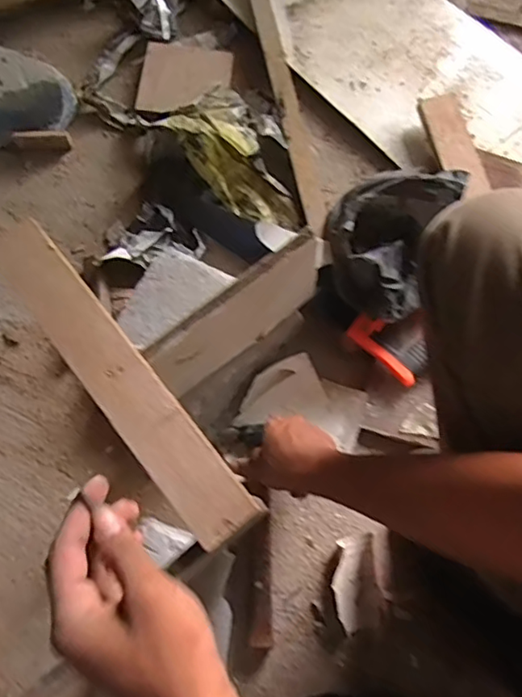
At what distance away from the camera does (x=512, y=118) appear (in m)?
0.795

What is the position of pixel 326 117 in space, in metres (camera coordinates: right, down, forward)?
(0.092, -0.326, 0.795)

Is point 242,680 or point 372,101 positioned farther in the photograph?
point 372,101

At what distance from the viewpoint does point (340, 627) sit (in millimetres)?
633

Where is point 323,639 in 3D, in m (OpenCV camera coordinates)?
(0.071, 0.328, 0.631)

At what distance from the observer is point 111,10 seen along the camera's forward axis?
2.808 feet

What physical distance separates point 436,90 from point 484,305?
1.834 feet

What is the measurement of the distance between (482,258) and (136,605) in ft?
0.964

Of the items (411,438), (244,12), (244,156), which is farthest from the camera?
(244,12)

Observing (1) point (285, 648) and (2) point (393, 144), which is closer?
(1) point (285, 648)

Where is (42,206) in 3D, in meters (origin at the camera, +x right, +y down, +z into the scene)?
(-0.301, -0.195, 0.777)

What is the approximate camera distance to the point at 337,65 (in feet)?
2.664

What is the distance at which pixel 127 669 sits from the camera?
271mm

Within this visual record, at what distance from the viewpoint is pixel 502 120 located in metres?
0.794

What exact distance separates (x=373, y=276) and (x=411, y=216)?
0.151m

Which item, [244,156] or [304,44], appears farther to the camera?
[304,44]

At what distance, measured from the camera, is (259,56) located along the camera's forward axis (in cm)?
80.8

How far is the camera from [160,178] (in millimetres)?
762

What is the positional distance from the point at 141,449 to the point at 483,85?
71.1cm

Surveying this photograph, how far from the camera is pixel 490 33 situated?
2.701ft

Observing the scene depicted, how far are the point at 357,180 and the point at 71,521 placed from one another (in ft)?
2.022

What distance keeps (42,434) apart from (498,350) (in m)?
0.548

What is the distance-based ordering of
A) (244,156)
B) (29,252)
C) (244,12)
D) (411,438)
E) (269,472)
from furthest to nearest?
(244,12) > (244,156) > (411,438) > (269,472) > (29,252)
